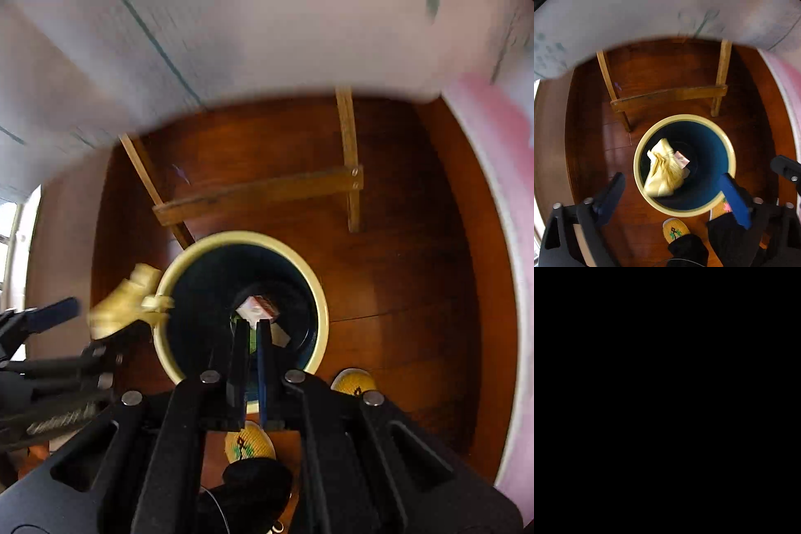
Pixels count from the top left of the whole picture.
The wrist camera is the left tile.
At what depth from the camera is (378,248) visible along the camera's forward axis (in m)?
0.558

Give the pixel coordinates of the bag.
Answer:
[125,304]

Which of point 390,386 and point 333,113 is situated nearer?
point 390,386

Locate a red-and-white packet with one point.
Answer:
[259,308]

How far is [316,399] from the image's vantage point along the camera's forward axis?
0.067m

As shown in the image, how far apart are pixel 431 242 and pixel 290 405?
0.616 metres

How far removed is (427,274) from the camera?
0.517 m

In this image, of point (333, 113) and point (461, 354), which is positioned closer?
point (461, 354)

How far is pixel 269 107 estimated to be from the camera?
717 millimetres

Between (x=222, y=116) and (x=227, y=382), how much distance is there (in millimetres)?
886

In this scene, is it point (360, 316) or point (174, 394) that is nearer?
point (174, 394)

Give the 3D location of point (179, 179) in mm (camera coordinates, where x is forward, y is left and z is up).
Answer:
(736, 276, 279)

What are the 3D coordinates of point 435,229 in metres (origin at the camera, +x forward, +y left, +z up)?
(0.531, -0.427, 0.090)

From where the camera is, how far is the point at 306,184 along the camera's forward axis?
0.433 meters

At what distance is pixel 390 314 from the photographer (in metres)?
0.522

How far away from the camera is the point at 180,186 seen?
0.729 m

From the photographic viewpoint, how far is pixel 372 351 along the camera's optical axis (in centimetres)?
51.7

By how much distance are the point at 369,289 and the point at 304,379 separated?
51.8 cm

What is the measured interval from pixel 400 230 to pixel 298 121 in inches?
17.56
